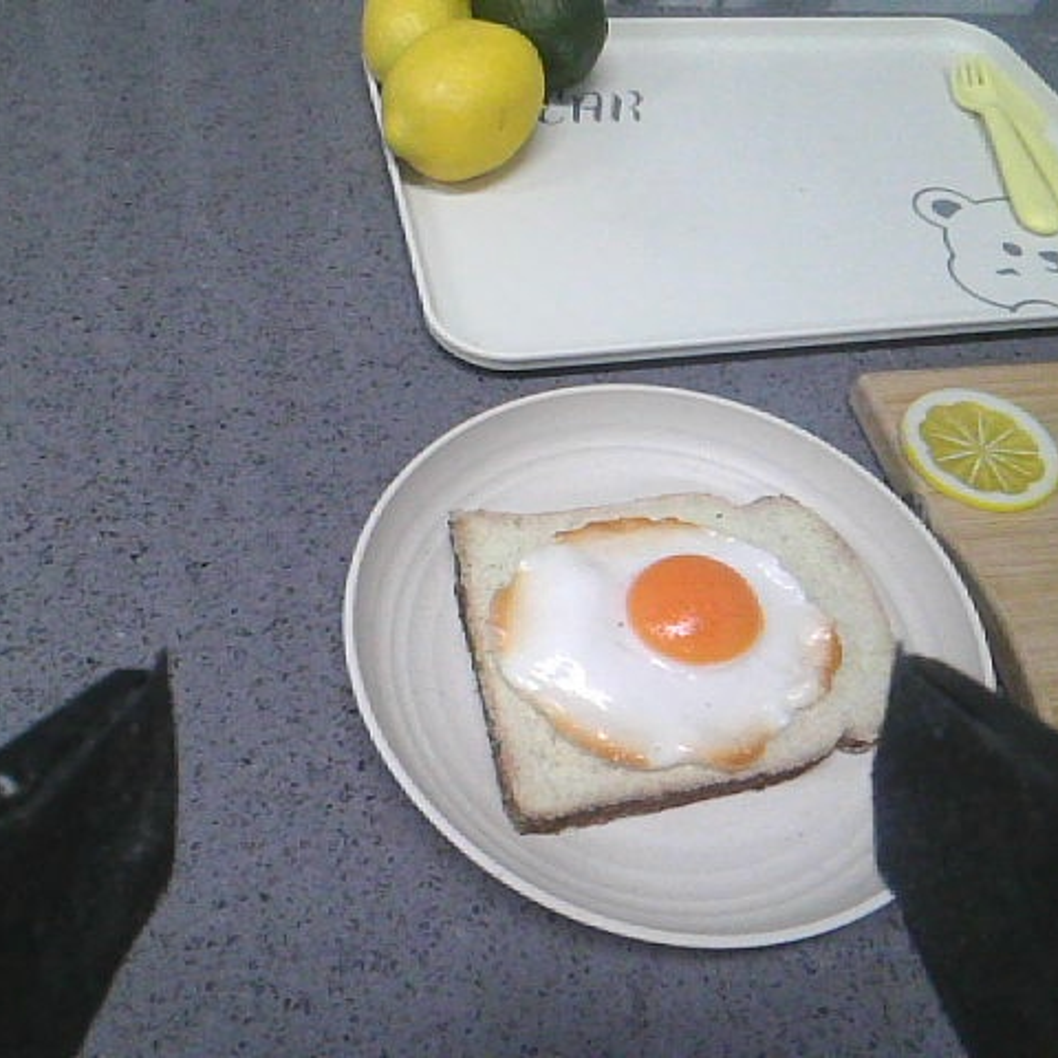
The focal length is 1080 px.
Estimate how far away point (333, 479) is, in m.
0.39
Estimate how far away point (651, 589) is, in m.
0.33
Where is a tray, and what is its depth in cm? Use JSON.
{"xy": [752, 181], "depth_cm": 53.6}
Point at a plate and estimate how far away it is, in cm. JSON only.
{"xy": [772, 865], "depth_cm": 30.6}
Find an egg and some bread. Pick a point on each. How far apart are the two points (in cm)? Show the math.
Egg: pixel (664, 640), depth ≈ 32.4 cm
Bread: pixel (556, 787), depth ≈ 29.9 cm
Difference in the image plane ≈ 5.0 cm
Depth difference = 32.4 − 29.9 = 2.5 cm
Total distance = √(difference in the image plane² + depth difference²) = √(5.0² + 2.5²) = 5.6 cm
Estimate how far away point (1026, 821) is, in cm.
8.3
